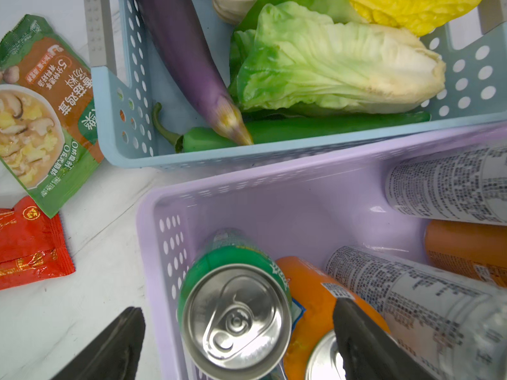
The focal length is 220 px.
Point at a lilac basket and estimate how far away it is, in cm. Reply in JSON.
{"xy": [310, 205], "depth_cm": 21.7}
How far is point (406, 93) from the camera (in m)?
0.14
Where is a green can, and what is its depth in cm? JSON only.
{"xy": [233, 306], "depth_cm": 10.3}
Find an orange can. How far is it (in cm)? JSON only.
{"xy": [316, 290], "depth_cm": 13.4}
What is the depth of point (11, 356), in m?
0.21
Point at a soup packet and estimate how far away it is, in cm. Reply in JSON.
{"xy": [25, 97], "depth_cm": 20.1}
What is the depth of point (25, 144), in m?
0.20
